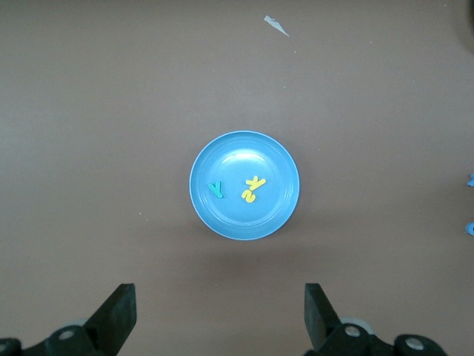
[request] Can the hand, opened 10 centimetres, get around the blue plate?
[reply] No.
[request] Give me the range from the camera to the blue plate. No need to be exact.
[reply] Around 53 centimetres.
